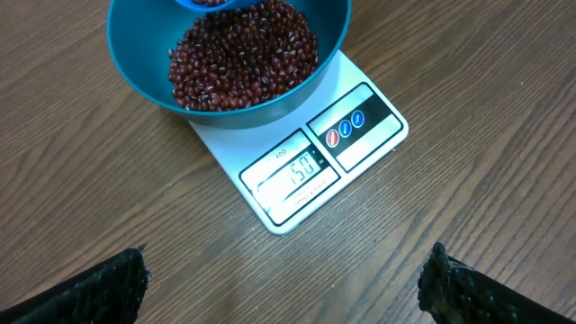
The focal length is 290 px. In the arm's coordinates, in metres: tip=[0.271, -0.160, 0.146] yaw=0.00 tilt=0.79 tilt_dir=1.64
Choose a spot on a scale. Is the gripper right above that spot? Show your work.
Scale: pixel (291, 160)
Going straight down, the gripper lands at: (299, 264)
Offset right in the image ~ -0.006 m
Offset up in the image ~ 0.083 m
Image right, in the arm's axes = (cos(yaw), sin(yaw)) = (cos(0.00), sin(0.00)) = (1.000, 0.000)
Image up, in the arm's axes = (-sin(yaw), cos(yaw)) = (0.000, 1.000)
Move = offset right * image right + offset up * image up = -0.006 * (1.000, 0.000) + 0.083 * (0.000, 1.000) = (-0.006, 0.083) m
Target = tip + move = (0.271, -0.160) + (-0.006, 0.083) = (0.265, -0.077) m
Distance to move = sqrt((-0.006)**2 + 0.083**2) = 0.083 m
Lined up (within 0.02 m)? 0.083 >= 0.02, so no
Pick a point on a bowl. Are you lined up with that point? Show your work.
Bowl: pixel (147, 26)
Going straight down, the gripper lands at: (299, 264)
Offset right in the image ~ -0.118 m
Offset up in the image ~ 0.177 m
Image right, in the arm's axes = (cos(yaw), sin(yaw)) = (cos(0.00), sin(0.00)) = (1.000, 0.000)
Image up, in the arm's axes = (-sin(yaw), cos(yaw)) = (0.000, 1.000)
Move = offset right * image right + offset up * image up = -0.118 * (1.000, 0.000) + 0.177 * (0.000, 1.000) = (-0.118, 0.177) m
Target = tip + move = (0.271, -0.160) + (-0.118, 0.177) = (0.153, 0.017) m
Distance to move = sqrt((-0.118)**2 + 0.177**2) = 0.213 m
Lined up (within 0.02 m)? 0.213 >= 0.02, so no
